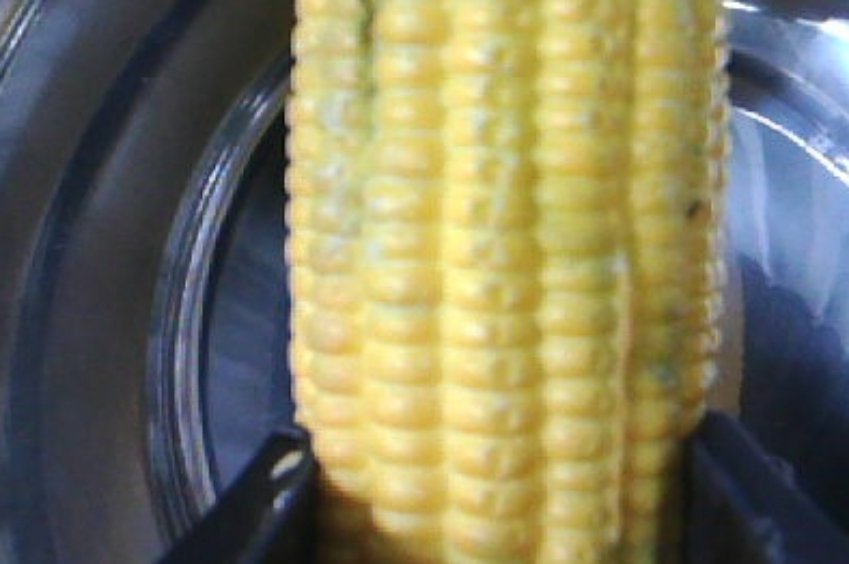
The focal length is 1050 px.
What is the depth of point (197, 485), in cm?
21.8
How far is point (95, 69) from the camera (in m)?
0.196
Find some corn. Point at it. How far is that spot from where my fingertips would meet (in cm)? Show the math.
Where the fingertips would meet: at (492, 496), depth ≈ 11.7 cm
Corn: at (509, 102), depth ≈ 9.3 cm
Forward = object depth − fingertip depth = 9.3 − 11.7 = -2.4 cm
Right of the fingertips ≈ 0.1 cm
Down from the fingertips ≈ -4.1 cm
Total distance = √(forward² + right² + down²) = √((-2.4)² + 0.1² + (-4.1)²) = 4.8 cm
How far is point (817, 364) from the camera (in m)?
0.214
